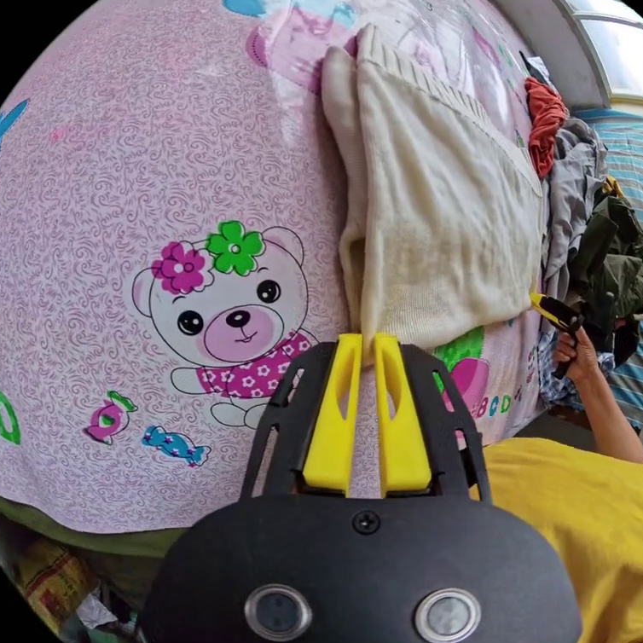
Question: From the camera, how far is point (286, 188) (centimeters)?
Answer: 15 cm

Question: Where along the depth axis is point (341, 230), counting from the camera (centimeters)?
Answer: 17 cm

Question: I'd like to know the distance between point (341, 230) and point (287, 146). In centimeters, please.
Answer: 7 cm

Question: Identify whichever of point (464, 379) and point (298, 319) lies farther from the camera.
Answer: point (464, 379)

Question: Point (464, 379) from point (298, 319), distance (centimeters)?
Answer: 24 cm

Question: Compare point (287, 146) with point (400, 443): which one is closer to the camera?
Answer: point (400, 443)

